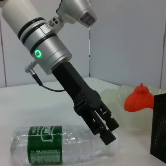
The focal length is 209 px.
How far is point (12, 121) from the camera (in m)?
0.533
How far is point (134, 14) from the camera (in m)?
0.751
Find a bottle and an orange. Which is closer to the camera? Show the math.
Bottle: pixel (59, 149), depth ≈ 33.0 cm
Orange: pixel (140, 98), depth ≈ 52.2 cm
Compare the depths: 33.0 < 52.2
Closer: bottle
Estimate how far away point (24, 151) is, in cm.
33.3
